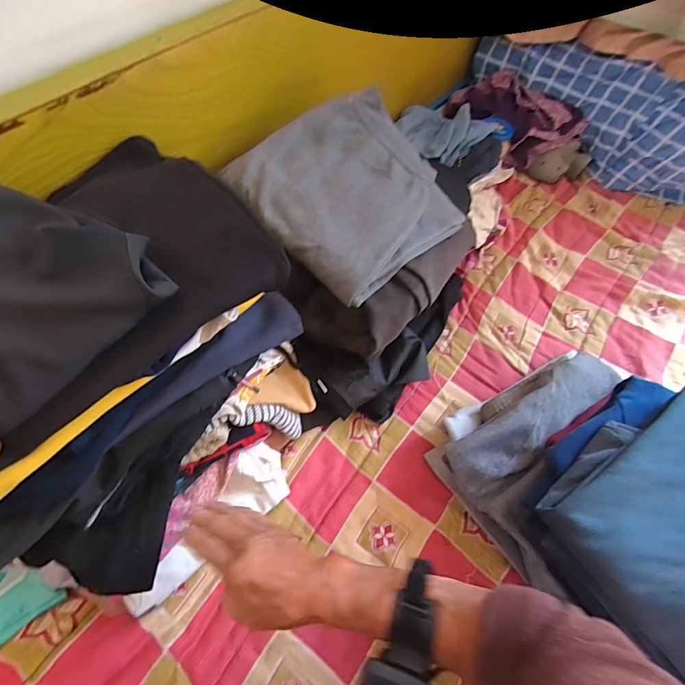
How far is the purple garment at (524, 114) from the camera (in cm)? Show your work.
Endpoints: (443, 107), (586, 124)
Actual size: about 31.4 cm
Apparent size = sqrt((586 - 443)^2 + (124 - 107)^2) = 144 px
Focal length: about 390 px
Distance from the camera = focal length * actual size / apparent size = 390 * 31.4 / 144 = 85.0 cm
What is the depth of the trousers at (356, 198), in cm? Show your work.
Endpoints: (271, 133), (386, 284)
Actual size: about 24.8 cm
Apparent size = sqrt((386 - 271)^2 + (284 - 133)^2) = 190 px
Distance from the camera = focal length * actual size / apparent size = 390 * 24.8 / 190 = 50.9 cm
